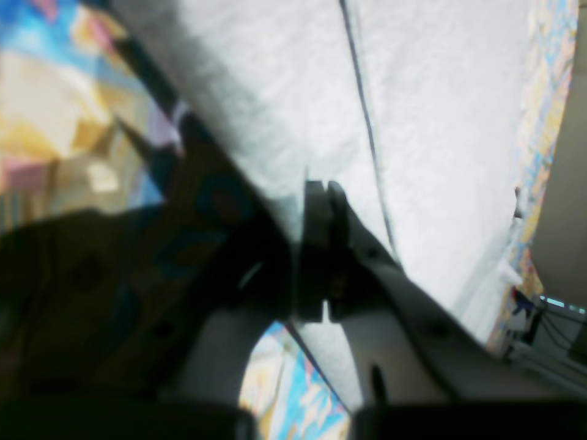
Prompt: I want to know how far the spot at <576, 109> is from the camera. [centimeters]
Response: In this image, the depth of the spot at <576, 109> is roughly 56.0 cm.

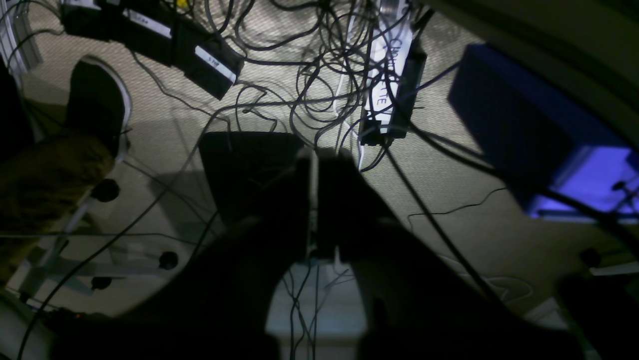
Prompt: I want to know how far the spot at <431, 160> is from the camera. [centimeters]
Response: In this image, the depth of the spot at <431, 160> is roughly 69.6 cm.

